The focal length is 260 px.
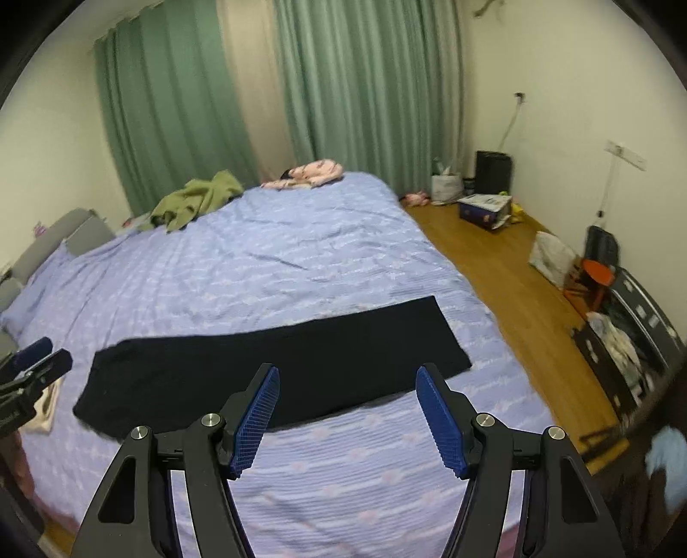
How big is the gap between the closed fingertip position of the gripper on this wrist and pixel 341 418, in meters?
0.303

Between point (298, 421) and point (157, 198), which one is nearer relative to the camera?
point (298, 421)

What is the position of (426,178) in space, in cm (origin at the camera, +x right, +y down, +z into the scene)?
(72.8, -107.5, 219.2)

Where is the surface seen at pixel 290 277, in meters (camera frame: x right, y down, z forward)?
(-0.148, -0.046, 0.674)

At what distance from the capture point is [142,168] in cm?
163.7

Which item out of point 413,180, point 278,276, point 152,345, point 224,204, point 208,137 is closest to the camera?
point 152,345

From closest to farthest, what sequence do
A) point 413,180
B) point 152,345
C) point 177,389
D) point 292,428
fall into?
point 292,428 < point 177,389 < point 152,345 < point 413,180

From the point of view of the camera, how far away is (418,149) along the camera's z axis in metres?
2.020

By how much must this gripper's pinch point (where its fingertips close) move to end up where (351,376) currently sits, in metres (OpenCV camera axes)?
(0.005, 0.104, 0.315)

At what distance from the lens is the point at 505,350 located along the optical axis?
0.475m

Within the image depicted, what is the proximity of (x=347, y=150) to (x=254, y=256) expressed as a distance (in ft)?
5.350

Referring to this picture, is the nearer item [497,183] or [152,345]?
[152,345]

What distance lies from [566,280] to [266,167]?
235.0 centimetres

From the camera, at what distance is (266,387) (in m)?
0.098

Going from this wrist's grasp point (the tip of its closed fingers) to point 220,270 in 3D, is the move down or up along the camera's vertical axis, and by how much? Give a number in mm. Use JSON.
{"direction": "up", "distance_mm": 112}

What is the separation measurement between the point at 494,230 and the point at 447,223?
0.392m

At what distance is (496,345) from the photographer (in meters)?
0.482

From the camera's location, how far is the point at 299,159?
1983mm

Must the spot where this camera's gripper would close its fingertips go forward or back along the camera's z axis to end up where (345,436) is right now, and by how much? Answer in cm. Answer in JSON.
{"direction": "forward", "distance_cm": 23.3}

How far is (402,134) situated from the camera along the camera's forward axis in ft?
6.433

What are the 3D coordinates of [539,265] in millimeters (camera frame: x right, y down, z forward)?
(1230, -190, 1360)

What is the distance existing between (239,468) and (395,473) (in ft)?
1.077

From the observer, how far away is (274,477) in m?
0.311

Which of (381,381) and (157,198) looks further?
(157,198)

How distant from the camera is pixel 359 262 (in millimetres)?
707

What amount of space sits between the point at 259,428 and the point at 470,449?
74 millimetres

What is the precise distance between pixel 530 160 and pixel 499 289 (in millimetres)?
1254
